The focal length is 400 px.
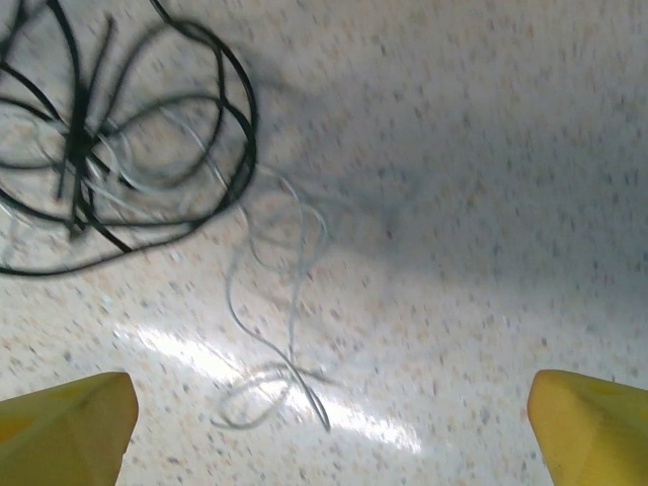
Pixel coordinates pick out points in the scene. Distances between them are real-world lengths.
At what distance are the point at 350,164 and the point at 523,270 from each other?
0.295 ft

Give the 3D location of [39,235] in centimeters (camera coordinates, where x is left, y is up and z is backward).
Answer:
(13.9, 0.6, -19.1)

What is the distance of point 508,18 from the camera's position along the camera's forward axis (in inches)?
6.62

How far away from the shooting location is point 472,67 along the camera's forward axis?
6.71 inches

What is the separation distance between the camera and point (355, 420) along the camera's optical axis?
184 mm

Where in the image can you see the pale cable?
(292,370)

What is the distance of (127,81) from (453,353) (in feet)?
0.642

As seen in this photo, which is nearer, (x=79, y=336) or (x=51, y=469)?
(x=51, y=469)

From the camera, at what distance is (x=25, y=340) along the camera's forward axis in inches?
7.64

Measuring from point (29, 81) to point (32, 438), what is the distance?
0.617 feet

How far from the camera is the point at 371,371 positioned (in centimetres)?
18.2

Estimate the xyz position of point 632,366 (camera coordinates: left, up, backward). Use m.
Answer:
(-0.135, -0.052, -0.173)

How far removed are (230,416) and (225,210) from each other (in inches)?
3.86

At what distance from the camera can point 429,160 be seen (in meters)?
0.174

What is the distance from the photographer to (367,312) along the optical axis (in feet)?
0.592

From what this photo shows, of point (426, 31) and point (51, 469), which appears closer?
point (51, 469)

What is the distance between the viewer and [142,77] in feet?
0.598

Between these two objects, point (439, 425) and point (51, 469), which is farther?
point (439, 425)
